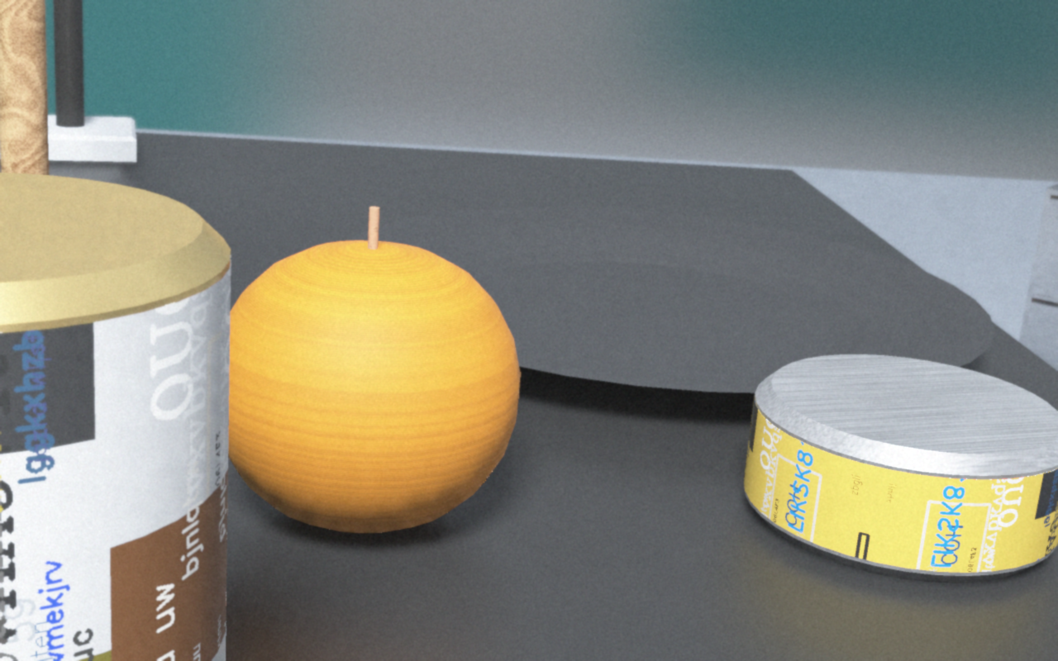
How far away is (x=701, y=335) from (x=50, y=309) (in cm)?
38.5

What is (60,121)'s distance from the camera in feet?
2.585

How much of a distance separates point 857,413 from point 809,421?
0.051ft

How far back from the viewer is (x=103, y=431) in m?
0.185

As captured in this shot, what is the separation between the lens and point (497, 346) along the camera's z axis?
1.159 feet

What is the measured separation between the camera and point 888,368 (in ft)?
1.370

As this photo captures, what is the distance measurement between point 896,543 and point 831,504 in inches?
0.72

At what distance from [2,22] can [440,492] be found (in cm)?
16.4

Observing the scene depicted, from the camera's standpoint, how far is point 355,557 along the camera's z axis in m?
0.356

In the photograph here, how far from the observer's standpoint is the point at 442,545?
14.41 inches

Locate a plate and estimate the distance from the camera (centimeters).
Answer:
[692,295], 59.6 centimeters

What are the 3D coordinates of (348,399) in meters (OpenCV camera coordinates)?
(-0.041, 0.016, 0.331)

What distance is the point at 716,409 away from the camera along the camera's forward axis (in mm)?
478

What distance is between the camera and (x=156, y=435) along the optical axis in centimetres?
19.2

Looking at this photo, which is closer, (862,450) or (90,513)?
(90,513)

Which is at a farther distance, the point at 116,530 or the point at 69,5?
the point at 69,5

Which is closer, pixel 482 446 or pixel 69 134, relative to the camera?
pixel 482 446

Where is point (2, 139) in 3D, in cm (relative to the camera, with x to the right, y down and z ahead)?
(-13.7, -5.0, 37.9)
